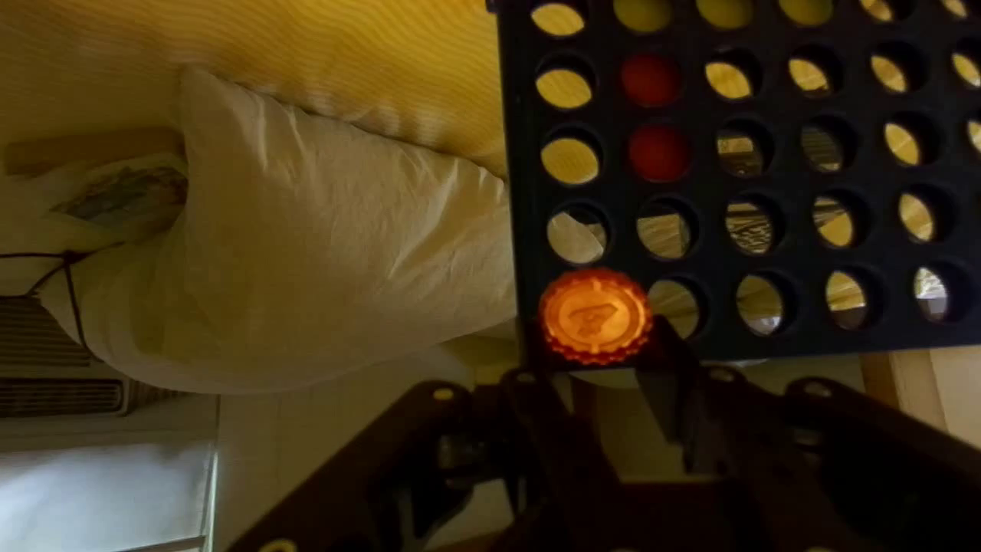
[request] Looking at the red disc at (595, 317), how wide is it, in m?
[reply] approx. 0.030 meters
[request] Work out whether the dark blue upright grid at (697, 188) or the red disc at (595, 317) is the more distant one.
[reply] the dark blue upright grid
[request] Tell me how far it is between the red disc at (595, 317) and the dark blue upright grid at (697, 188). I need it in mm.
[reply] approx. 95 millimeters
